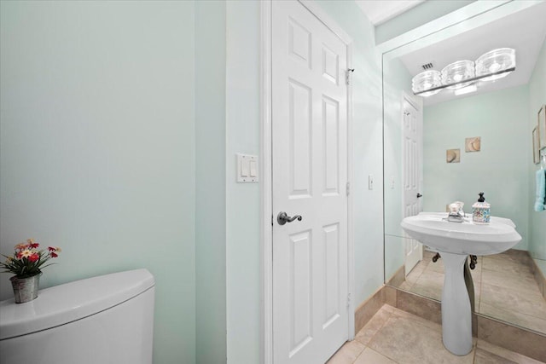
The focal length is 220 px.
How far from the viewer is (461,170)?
1703mm

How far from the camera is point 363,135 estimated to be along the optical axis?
5.75 feet

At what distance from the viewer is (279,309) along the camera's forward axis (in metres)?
1.04

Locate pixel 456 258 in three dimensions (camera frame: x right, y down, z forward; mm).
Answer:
(1241, 518, 1461)

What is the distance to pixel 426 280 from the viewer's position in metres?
1.83

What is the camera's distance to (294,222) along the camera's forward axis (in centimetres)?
114

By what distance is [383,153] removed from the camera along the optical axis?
6.60 ft

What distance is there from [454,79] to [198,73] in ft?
6.45

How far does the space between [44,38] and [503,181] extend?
2.59 m

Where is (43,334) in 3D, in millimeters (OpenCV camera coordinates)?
(-597, 397, 562)

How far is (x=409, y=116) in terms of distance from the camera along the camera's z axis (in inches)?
79.0

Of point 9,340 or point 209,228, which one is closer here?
point 9,340

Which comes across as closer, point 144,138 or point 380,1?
point 144,138

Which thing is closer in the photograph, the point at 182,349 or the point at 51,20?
the point at 51,20

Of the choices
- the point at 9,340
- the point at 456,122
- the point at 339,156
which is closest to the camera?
the point at 9,340

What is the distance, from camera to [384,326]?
5.53ft

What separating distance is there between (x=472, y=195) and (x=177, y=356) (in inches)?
86.0

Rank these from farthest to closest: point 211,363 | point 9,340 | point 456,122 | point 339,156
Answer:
point 456,122, point 339,156, point 211,363, point 9,340

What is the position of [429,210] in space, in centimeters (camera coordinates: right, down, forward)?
(133, 24, 183)

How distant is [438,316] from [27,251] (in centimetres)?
245

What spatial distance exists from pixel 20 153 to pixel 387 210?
2327 millimetres

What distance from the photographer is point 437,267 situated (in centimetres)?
178

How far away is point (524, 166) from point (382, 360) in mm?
1585
